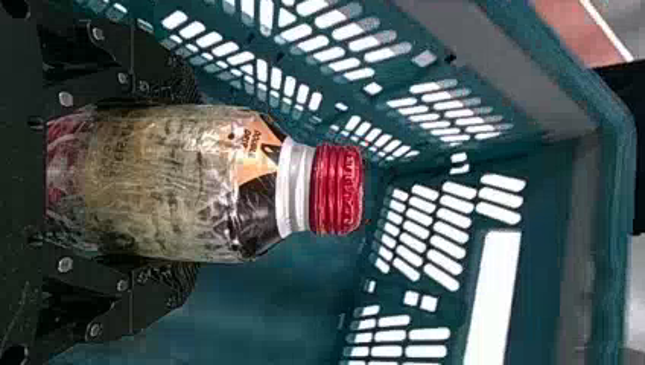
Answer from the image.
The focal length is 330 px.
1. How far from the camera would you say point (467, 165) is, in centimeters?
Somewhere near 32.2 centimeters.
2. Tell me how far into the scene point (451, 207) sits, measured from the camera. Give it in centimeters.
31.8 centimeters.
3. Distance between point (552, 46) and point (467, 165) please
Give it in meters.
The distance is about 0.152 meters.
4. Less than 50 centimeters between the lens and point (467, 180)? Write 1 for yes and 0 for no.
1
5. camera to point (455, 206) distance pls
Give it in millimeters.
Estimated at 313 millimeters.
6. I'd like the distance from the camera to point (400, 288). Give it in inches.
13.2 inches.
